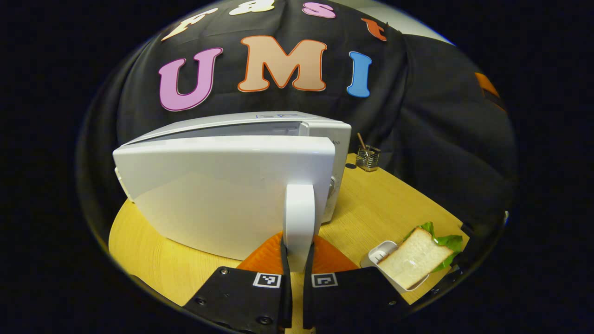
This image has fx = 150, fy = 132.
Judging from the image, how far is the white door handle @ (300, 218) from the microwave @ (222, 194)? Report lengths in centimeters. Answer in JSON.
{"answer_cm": 7.9}
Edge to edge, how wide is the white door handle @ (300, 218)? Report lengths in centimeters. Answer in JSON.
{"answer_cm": 2.3}
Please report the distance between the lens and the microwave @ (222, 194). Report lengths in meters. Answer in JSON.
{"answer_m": 0.128}
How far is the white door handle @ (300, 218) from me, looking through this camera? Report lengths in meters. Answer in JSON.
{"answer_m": 0.103}
